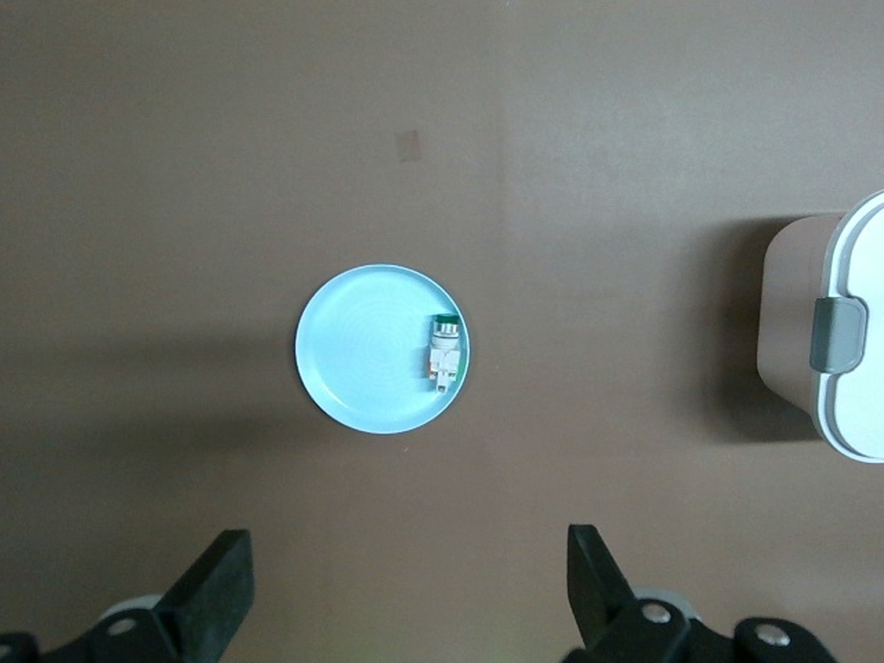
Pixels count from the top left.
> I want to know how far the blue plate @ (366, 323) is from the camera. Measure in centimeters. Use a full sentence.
The camera is separated from the blue plate @ (366, 323) by 57.8 centimeters.
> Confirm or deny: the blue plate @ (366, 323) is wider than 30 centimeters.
No
